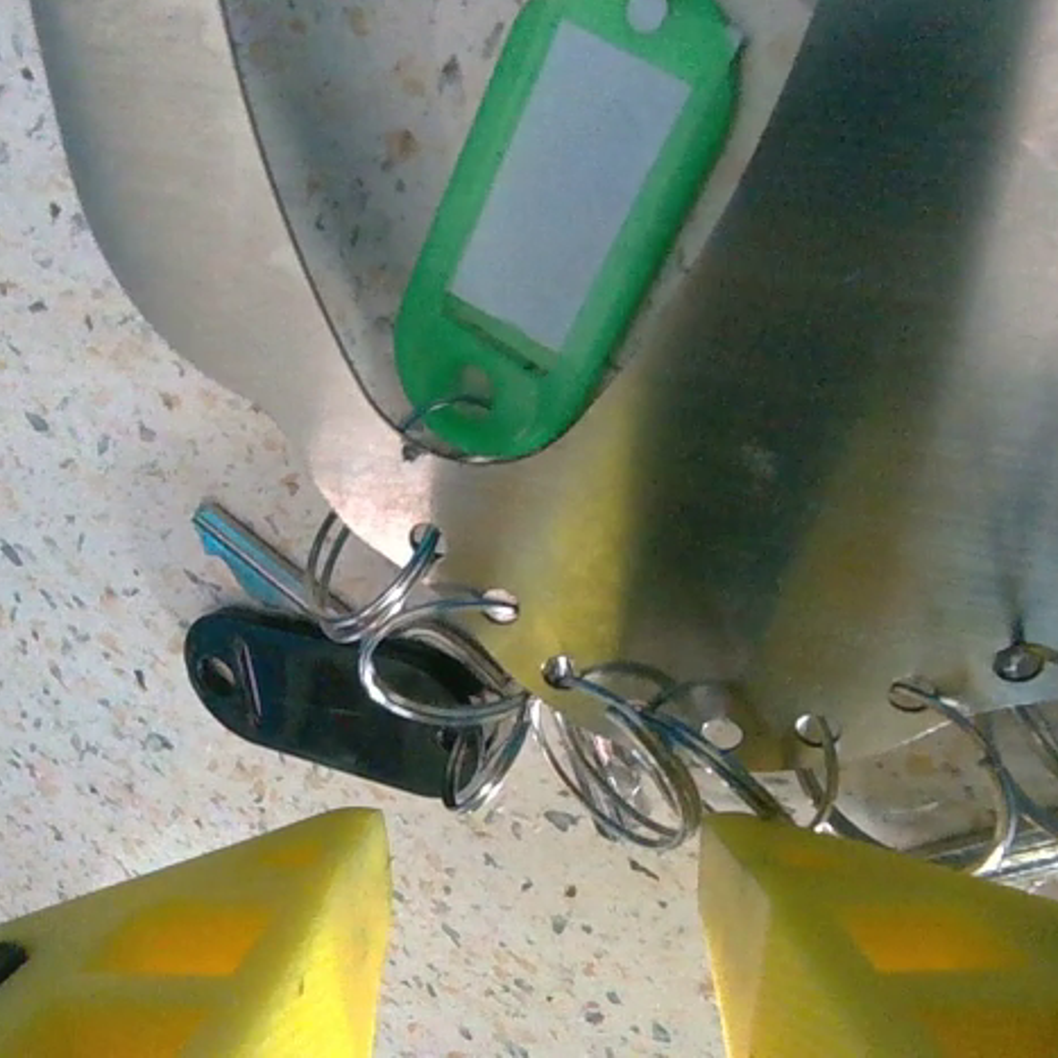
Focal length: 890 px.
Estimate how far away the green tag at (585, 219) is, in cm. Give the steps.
Actual size ≈ 2.3 cm
Endpoints: (456, 165), (669, 254)
Size in the image = √((669 − 456)² + (254 − 165)²) = 231 px
Depth = focal length × actual size ÷ size in the image = 890 × 2.3 ÷ 231 = 8.9 cm
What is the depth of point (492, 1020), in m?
0.14
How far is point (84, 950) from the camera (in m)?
0.06
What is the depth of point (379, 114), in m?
0.09
